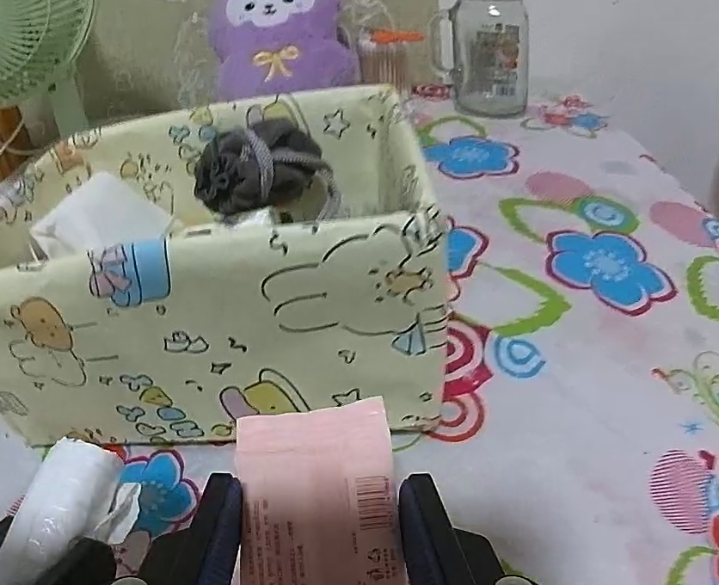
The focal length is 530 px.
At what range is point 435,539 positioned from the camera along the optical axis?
89 millimetres

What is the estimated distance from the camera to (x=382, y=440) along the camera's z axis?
0.125 meters

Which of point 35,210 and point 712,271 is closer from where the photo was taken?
point 35,210

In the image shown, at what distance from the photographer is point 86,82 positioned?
1.927 feet

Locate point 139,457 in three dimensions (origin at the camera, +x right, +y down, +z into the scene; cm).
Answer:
(-9.4, 6.9, 20.5)

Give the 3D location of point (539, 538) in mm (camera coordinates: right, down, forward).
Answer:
(65, 85, 165)

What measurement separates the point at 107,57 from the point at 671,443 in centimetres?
68.9

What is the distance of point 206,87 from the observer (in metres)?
0.610

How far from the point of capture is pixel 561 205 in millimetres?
351

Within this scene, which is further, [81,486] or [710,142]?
[710,142]

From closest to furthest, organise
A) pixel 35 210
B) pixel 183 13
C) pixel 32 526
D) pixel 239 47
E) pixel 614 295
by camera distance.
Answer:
pixel 32 526, pixel 35 210, pixel 614 295, pixel 239 47, pixel 183 13

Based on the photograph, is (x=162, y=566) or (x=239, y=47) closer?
(x=162, y=566)

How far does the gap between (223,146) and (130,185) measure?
3.70 inches

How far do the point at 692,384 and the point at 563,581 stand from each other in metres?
0.122

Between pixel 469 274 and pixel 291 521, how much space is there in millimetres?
204

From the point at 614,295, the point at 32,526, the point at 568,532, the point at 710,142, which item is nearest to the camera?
the point at 32,526

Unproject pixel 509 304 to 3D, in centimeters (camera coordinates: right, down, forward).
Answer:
(7.8, 0.5, 26.8)

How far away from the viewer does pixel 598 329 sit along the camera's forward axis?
24.8 cm

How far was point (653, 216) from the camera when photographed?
338mm

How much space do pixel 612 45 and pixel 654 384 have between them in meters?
0.547

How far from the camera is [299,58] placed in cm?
47.5

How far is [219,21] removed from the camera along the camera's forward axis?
0.491 m

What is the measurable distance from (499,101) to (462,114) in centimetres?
4.2
